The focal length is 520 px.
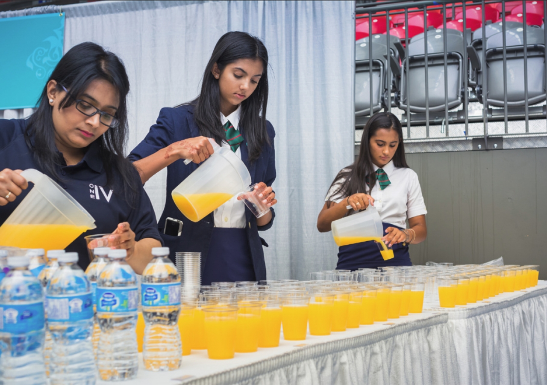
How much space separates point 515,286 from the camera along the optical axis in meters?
2.56

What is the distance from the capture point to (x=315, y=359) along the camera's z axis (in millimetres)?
1265

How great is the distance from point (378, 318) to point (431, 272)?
670 mm

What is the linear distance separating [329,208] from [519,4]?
4542 mm

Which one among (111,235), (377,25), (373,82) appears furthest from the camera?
(377,25)

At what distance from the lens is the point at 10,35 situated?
4508 mm

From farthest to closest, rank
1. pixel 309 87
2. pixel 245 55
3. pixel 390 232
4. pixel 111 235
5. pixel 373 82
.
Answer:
pixel 373 82 → pixel 309 87 → pixel 390 232 → pixel 245 55 → pixel 111 235

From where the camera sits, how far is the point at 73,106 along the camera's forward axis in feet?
4.78

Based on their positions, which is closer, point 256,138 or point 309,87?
point 256,138

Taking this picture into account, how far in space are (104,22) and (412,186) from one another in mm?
2961

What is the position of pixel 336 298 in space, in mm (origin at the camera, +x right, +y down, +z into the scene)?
(172, 290, 1426)

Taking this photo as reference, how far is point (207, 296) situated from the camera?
1.26 metres

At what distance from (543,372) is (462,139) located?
1955mm

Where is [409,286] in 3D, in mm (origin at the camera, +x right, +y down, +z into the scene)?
(452, 313, 1733)

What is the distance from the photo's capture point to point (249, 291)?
1.38 meters

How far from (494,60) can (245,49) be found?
3.19 meters

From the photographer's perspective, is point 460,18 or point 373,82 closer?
point 373,82

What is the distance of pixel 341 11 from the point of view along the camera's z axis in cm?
377

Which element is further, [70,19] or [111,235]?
[70,19]

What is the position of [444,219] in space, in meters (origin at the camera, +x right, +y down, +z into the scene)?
(1.31, 0.20, 3.98)

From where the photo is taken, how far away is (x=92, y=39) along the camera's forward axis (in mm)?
4375

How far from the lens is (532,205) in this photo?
375 centimetres

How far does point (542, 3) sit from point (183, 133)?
4.77 m
